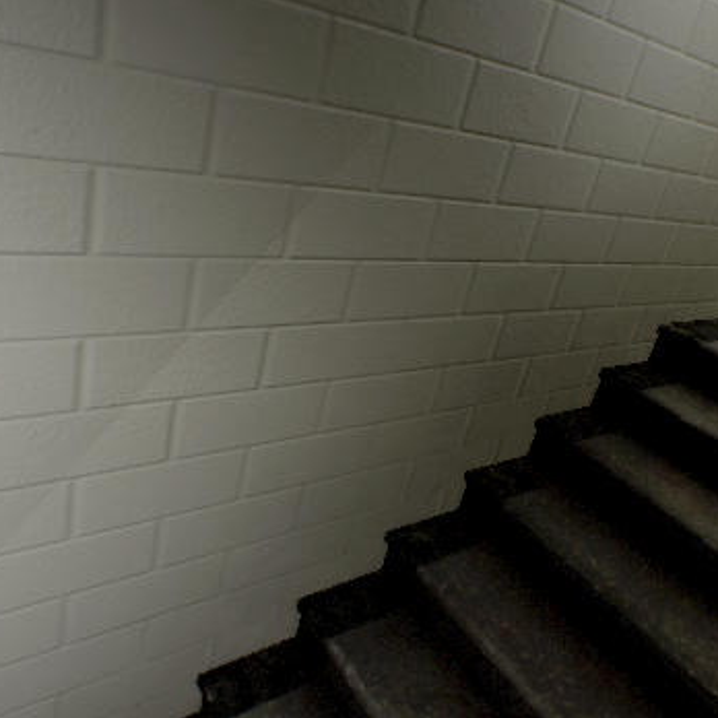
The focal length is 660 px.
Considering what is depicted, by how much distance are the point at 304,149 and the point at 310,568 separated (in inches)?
50.6

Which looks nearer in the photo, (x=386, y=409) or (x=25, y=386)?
(x=25, y=386)

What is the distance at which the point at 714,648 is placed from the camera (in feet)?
5.84

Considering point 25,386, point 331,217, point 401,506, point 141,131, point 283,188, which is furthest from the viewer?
point 401,506

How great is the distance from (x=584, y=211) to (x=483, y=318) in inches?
18.2

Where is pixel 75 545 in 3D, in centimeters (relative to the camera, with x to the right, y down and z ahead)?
(-63, 41, 153)

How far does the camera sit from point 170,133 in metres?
1.20

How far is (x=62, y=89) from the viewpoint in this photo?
3.54 ft

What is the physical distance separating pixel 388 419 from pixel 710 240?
1562mm

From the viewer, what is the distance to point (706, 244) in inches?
98.6

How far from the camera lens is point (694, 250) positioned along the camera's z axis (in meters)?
2.47

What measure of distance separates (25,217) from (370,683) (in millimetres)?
1492

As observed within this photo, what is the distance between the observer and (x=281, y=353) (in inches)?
62.6

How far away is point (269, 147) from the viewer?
51.8 inches

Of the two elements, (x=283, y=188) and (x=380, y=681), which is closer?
(x=283, y=188)

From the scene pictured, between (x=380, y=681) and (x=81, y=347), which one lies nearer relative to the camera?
(x=81, y=347)

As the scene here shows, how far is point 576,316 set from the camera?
223 cm

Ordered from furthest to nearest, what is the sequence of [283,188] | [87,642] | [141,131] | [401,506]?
[401,506] > [87,642] > [283,188] > [141,131]

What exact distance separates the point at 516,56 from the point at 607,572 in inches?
58.5

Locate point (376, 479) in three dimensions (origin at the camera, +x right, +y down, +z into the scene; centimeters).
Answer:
(6, 37, 204)

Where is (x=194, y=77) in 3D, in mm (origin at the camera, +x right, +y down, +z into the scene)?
(-287, -501, 1177)

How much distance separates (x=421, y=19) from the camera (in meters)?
1.36

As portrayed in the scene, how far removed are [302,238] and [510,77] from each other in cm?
65
